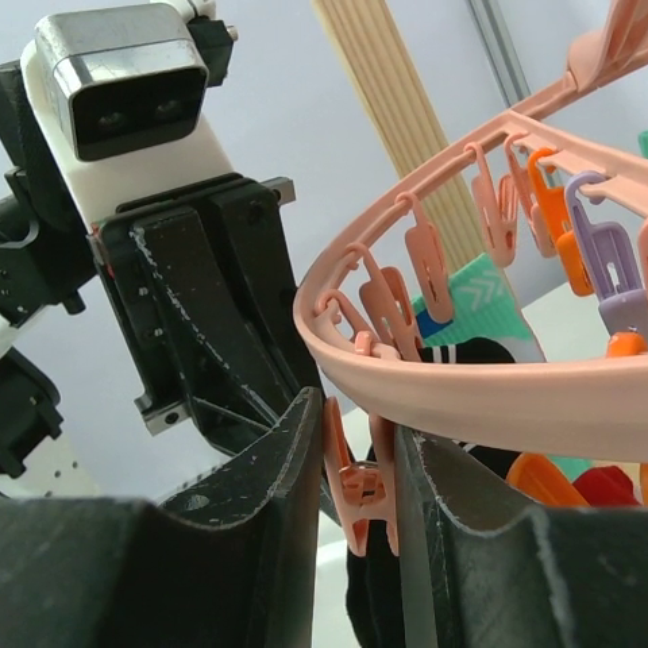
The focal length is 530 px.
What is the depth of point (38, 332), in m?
0.786
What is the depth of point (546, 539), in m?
0.037
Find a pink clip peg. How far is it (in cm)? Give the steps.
Location: (432, 253)
Edge pixels: (406, 192), (449, 320)
Apparent size = sqrt((449 - 406)**2 + (320 - 192)**2) = 135 px
True size ~ 5.5 cm
Distance from the camera = focal length * true size / apparent size = 530 * 5.5 / 135 = 21.6 cm
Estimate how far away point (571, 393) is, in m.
0.083
